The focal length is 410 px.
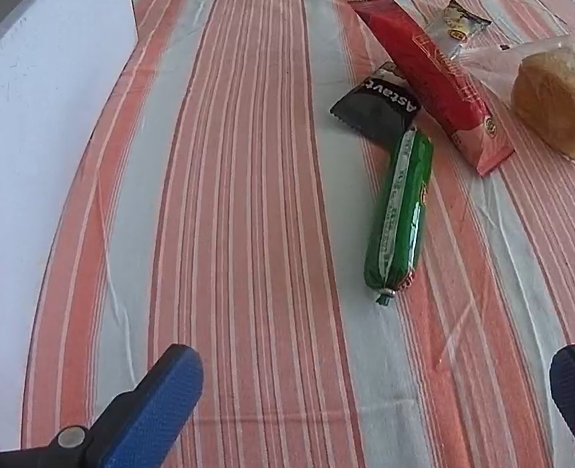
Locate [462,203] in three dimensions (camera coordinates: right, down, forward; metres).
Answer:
(0.092, -0.016, 0.204)

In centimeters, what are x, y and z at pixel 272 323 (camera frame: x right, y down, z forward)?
(-0.7, 3.7, 17.1)

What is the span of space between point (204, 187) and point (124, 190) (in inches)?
1.79

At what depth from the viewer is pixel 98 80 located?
0.235m

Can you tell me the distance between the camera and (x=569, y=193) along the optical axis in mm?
208

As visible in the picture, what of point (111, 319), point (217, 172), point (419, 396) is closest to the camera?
point (419, 396)

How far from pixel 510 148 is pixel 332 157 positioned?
11.4 centimetres

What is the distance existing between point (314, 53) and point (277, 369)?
220mm

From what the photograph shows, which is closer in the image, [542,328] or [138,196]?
[542,328]

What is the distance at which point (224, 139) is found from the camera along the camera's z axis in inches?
9.07

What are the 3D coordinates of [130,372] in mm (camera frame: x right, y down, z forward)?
(-69, 57, 159)

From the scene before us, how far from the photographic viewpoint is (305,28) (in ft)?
0.987

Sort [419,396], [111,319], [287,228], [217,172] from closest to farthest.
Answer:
[419,396], [111,319], [287,228], [217,172]

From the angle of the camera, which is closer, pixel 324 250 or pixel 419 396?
pixel 419 396

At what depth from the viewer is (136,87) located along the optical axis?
261 mm

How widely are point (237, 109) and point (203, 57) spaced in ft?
0.227

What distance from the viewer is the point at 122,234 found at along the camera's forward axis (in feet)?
0.645

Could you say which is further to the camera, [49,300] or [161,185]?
[161,185]

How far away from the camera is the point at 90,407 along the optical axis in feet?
0.493

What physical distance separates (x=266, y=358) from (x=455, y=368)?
0.079 m

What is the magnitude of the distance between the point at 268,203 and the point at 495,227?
0.118 meters

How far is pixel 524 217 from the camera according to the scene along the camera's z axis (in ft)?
0.652

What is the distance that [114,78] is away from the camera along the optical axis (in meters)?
0.261
